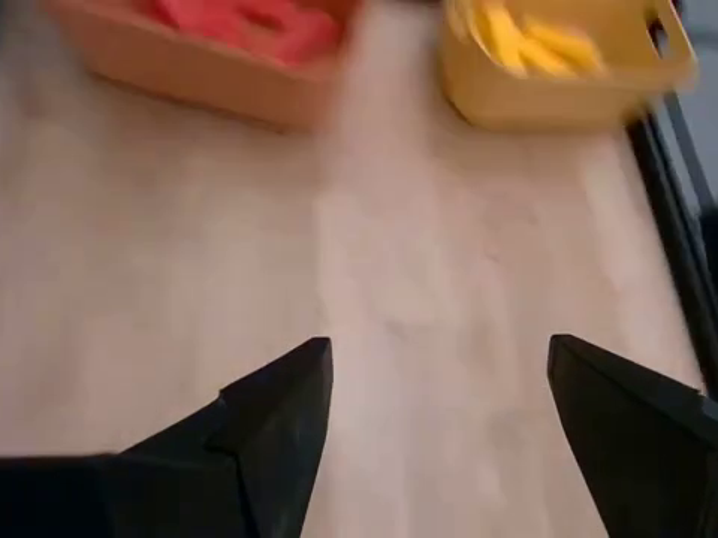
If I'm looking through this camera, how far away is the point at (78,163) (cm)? It's about 33.1 cm away.
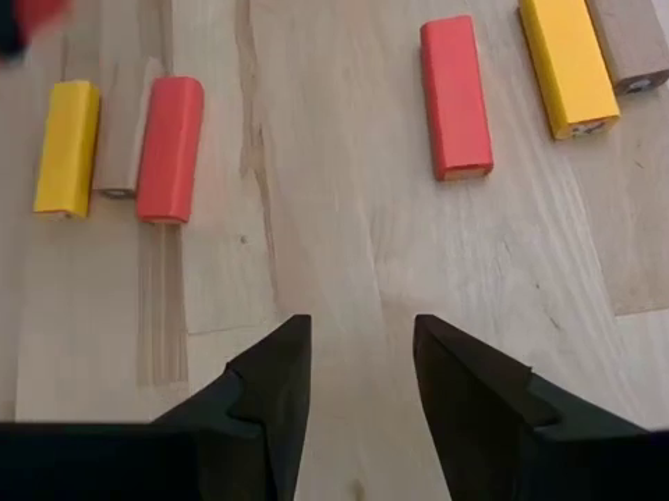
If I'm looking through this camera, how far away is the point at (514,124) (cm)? It's about 21.0 cm away.
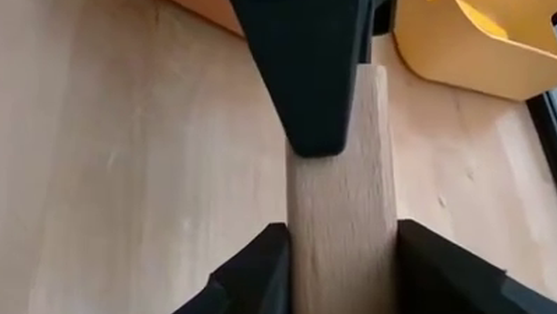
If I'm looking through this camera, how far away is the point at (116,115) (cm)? It's about 26.1 cm away.
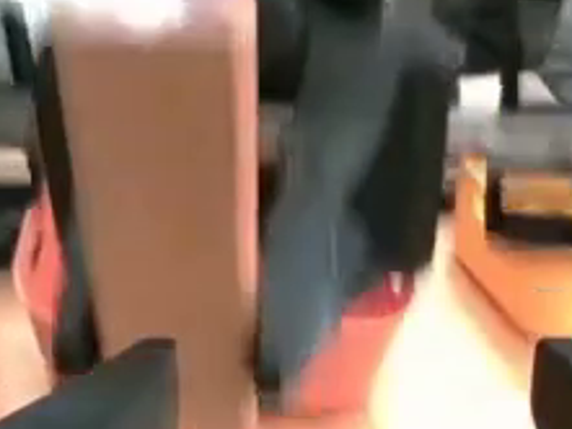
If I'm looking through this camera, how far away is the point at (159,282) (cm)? It's about 11.8 cm away.
